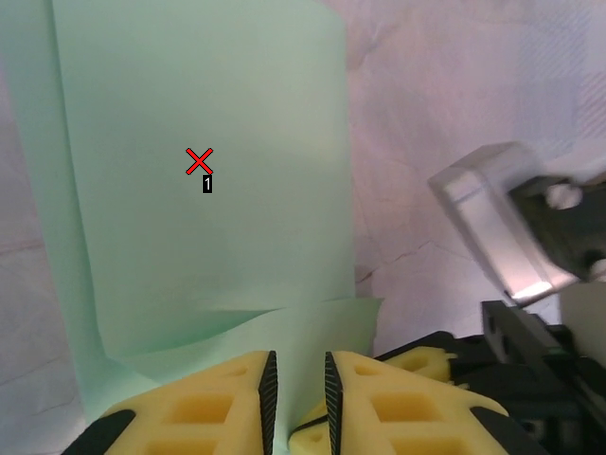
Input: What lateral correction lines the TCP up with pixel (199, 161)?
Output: left by 2.8 cm
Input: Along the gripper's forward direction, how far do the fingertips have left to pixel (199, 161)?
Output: ~3.1 cm
